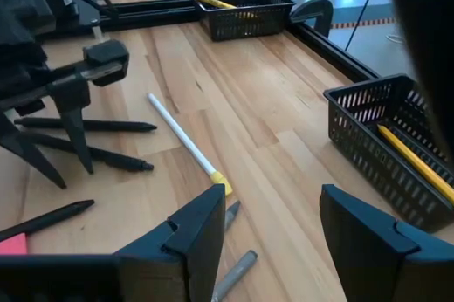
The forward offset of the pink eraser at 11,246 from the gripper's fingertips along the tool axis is 6.2 cm.
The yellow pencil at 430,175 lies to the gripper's right.
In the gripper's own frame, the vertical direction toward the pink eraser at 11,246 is down.
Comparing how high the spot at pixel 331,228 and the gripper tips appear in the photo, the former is lower.
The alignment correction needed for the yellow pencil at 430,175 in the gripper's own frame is 12.6 cm to the right and 3.9 cm down.
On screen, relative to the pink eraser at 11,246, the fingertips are higher.
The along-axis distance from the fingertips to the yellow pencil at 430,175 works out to 9.6 cm.
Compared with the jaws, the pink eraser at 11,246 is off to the left.
